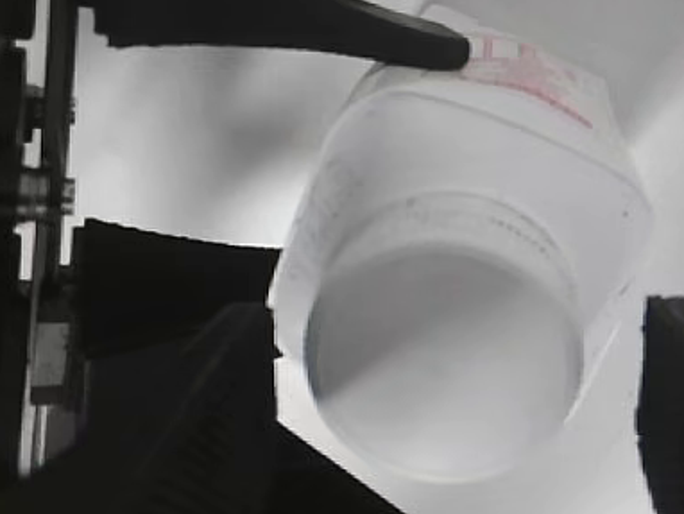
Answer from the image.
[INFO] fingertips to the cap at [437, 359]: 0.6 cm
